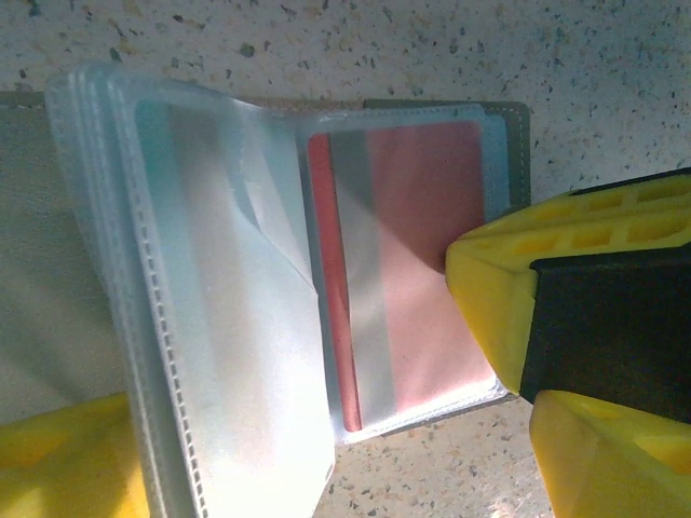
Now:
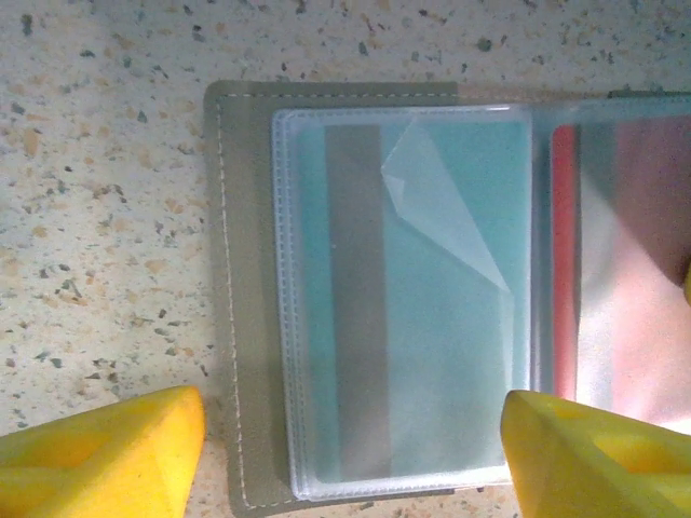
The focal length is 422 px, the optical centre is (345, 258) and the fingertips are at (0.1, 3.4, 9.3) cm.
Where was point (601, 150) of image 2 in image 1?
[355, 156]
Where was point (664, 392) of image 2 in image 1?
[437, 369]
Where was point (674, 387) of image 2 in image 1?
[446, 363]
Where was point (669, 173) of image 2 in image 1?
[423, 175]
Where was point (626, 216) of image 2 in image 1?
[385, 216]
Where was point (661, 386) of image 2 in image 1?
[434, 364]
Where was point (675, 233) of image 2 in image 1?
[431, 228]
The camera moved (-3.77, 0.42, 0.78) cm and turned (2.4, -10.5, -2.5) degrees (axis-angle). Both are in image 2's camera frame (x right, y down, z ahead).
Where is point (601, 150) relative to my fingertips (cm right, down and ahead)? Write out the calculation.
Same point in image 1: (355, 156)
Lens distortion: small
Corrected for the turn = (355, 156) rotated by (-2.4, 10.5, 2.5) degrees = (437, 175)
Shift in x = 437 - 601 = -164 px
Pixels from centre = 437 - 345 = 92 px
Depth = (focal length * move right - pixels from centre * move ahead) / shift = (422 * (-3.77) - 92 * 0.78) / (-164) = (-1590.94 - 71.76) / (-164) = -1662.7 / (-164) = 10.1 cm
Right of the camera = (x - centre x) * depth / focal length = (601 - 345) * 10.1 / 422 = 6.1 cm
Down from the camera = (y - centre y) * depth / focal length = (150 - 258) * 10.1 / 422 = -2.6 cm
From the fingertips = (right, down, depth) - fingertips = (6.1, -2.6, 10.1) - (0.1, 3.4, 9.3) = (6.0, -6.0, 0.8) cm
Between the fingers? no
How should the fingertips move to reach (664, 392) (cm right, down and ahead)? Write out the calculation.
Same point in image 1: (437, 369)
Lens distortion: small
Corrected for the turn = (437, 369) rotated by (-2.4, 10.5, 2.5) degrees = (518, 401)
Shift in x = 518 - 664 = -146 px
Pixels from centre = 518 - 345 = 173 px
Depth = (focal length * move right - pixels from centre * move ahead) / shift = (422 * (-3.77) - 173 * 0.78) / (-146) = (-1590.94 - 134.94) / (-146) = -1725.88 / (-146) = 11.8 cm
Right of the camera: about 9.1 cm
Down from the camera: about 3.8 cm
From the fingertips = (right, down, depth) - fingertips = (9.1, 3.8, 11.8) - (0.1, 3.4, 9.3) = (9.0, 0.4, 2.5) cm
Between the fingers? no
